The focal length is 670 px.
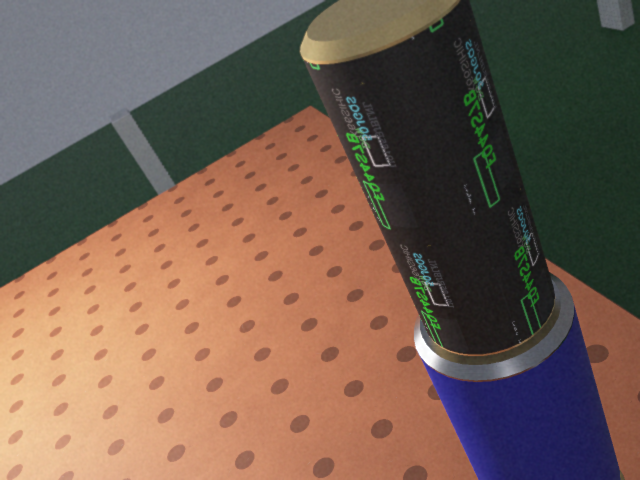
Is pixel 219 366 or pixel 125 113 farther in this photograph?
pixel 125 113

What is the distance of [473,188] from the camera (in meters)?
0.212

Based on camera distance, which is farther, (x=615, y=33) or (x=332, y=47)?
(x=615, y=33)

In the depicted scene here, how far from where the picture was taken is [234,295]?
32.05 inches

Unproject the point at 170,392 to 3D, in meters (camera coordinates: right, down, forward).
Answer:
(-0.160, 0.163, 0.719)

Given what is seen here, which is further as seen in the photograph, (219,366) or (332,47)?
(219,366)

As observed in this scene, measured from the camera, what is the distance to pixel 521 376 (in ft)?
0.825

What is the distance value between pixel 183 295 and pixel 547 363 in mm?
663

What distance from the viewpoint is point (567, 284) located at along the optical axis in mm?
608

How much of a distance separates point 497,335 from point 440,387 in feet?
0.143

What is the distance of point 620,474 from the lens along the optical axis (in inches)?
13.01

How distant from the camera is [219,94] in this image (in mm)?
3798

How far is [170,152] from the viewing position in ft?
11.126

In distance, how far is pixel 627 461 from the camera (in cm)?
45.9

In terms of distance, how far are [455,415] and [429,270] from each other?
3.31 inches

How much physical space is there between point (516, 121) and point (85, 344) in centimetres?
178.9

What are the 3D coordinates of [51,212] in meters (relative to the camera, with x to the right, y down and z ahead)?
(-1.361, -0.139, 3.413)
